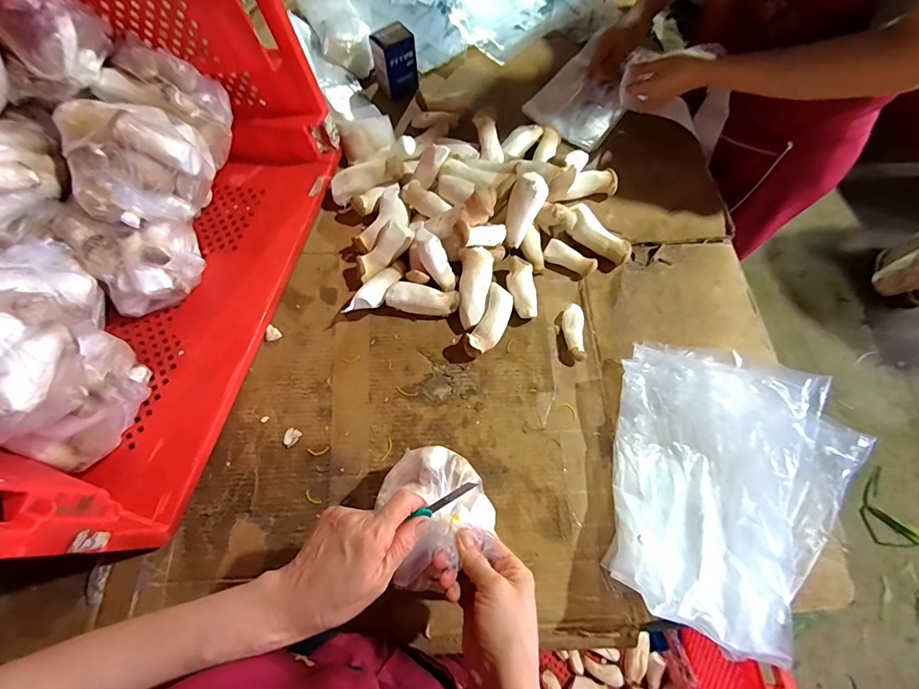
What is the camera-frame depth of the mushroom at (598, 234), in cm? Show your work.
Opposite edges: (570, 208), (628, 259)
True span parallel to the image plane ≈ 11.4 cm
Span in the image = √((628 - 570)² + (259 - 208)²) = 77 px
Focal length ≈ 430 px
Depth = focal length × true span / span in the image = 430 × 11.4 / 77 = 63.7 cm
